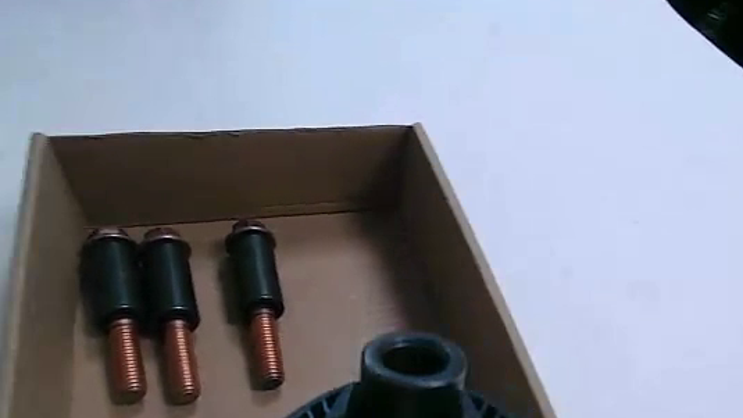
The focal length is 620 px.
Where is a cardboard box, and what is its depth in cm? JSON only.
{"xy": [378, 252], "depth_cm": 28.4}
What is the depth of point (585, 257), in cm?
30.6
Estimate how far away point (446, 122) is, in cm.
35.7
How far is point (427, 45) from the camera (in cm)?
40.8
